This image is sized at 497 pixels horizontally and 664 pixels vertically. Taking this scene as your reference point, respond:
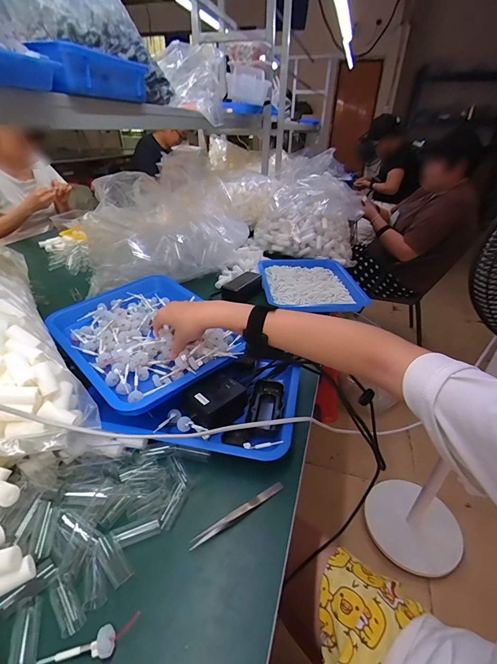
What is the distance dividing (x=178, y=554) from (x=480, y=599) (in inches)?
46.06

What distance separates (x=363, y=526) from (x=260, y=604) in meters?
0.920

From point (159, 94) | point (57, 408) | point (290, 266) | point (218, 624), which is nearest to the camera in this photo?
point (218, 624)

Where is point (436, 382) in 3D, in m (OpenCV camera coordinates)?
(0.178, 0.048, 0.306)

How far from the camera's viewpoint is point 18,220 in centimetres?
137.3

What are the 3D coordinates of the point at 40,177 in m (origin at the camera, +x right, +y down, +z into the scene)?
(-0.954, -0.705, 1.477)

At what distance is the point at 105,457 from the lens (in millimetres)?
437

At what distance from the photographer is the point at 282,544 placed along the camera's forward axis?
0.361 meters

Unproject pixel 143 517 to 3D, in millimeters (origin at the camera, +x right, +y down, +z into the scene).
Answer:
(-121, 214, 372)

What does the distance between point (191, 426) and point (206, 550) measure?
0.149m

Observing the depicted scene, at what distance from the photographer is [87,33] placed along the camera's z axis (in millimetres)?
671

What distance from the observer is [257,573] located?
336mm

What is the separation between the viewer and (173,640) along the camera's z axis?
0.293 meters

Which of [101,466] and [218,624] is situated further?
[101,466]

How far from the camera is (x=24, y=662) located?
0.904ft

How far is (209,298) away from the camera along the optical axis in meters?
0.868

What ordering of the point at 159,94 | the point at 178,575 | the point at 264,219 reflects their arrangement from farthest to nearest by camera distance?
the point at 264,219, the point at 159,94, the point at 178,575

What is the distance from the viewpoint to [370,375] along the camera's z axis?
375mm

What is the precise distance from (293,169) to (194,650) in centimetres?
227.9

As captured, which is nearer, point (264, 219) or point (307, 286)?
point (307, 286)

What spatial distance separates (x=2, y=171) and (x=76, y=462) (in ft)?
4.824

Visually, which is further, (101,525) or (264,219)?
(264,219)

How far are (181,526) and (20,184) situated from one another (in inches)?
63.84
